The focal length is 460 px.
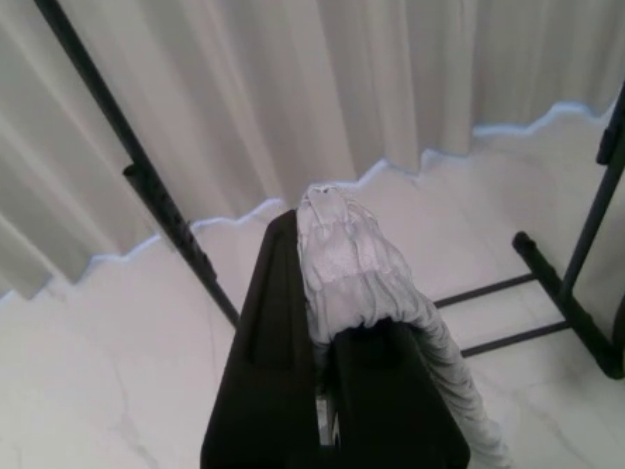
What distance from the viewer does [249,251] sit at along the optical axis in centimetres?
142.1

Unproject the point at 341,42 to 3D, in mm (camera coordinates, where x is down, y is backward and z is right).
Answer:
(-495, -1189, 72)

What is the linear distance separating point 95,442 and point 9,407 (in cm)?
33.8

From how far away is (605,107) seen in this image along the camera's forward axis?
58.53 inches

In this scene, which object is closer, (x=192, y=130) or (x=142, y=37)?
(x=142, y=37)

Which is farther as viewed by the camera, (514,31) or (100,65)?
(514,31)

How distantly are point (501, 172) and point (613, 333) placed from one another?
1.827 feet

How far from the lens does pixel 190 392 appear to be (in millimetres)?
1166

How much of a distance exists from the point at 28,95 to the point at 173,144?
0.392m

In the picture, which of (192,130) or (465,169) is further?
(465,169)

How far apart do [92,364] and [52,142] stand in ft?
2.120

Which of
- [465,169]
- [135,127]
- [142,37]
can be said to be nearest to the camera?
[142,37]

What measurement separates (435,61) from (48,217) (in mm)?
1243

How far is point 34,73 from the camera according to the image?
1.053 metres

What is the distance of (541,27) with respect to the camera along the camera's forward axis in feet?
4.187

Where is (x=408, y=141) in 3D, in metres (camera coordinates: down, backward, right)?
(-0.282, -1.418, 0.289)

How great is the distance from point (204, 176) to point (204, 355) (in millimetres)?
544

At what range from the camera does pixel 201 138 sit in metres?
1.299

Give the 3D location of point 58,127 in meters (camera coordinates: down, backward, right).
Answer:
(-0.290, -1.164, -0.686)

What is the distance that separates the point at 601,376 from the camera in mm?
1024

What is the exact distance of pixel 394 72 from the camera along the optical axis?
1264mm

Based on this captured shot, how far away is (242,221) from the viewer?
152.2cm

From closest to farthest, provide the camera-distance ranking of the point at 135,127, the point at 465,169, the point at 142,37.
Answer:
the point at 142,37, the point at 135,127, the point at 465,169
